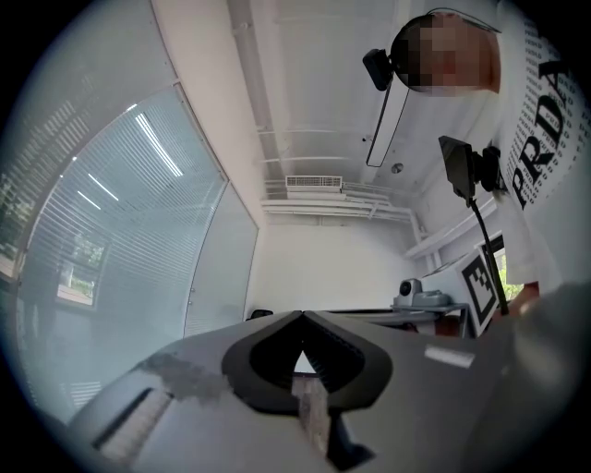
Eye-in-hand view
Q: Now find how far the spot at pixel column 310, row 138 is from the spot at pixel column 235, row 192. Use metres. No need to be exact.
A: 1.4 m
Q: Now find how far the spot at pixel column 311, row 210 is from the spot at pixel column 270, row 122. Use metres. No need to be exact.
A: 1.6 m
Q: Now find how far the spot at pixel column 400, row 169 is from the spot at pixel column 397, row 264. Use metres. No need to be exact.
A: 1.8 m
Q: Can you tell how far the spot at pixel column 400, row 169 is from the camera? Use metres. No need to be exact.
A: 1.8 m
